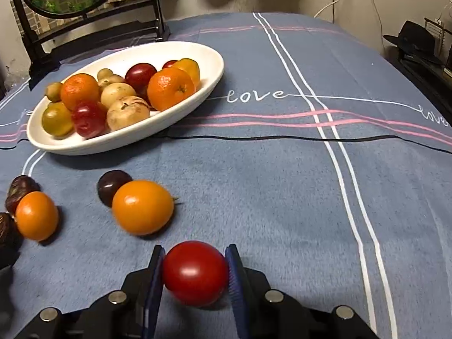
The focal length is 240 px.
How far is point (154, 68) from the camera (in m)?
0.243
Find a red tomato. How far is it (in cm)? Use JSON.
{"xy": [194, 271], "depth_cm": 10.0}
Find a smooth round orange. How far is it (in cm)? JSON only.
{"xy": [37, 212], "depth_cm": 14.8}
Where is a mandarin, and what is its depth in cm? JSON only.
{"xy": [171, 84], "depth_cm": 19.8}
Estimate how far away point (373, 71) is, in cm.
24.9
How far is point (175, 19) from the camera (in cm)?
91.4
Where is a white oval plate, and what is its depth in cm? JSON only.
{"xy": [156, 53], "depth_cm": 32.7}
